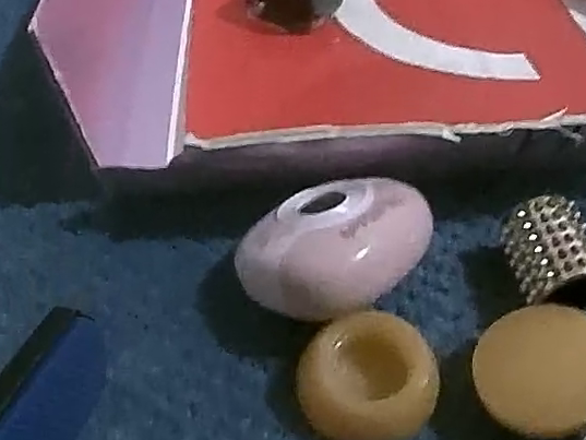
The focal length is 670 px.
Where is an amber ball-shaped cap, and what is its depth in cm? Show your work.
Position in the image: (367, 376)
Endpoints: (300, 404), (434, 359)
Apparent span = √((434 − 300)² + (404 − 359)²) = 141 px
True span ≈ 3.4 cm
Distance from the camera = focal length × true span ÷ apparent span = 670 × 3.4 ÷ 141 = 16.2 cm
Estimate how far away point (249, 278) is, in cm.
16.6
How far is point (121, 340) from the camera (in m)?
0.170
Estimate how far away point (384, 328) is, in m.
0.160
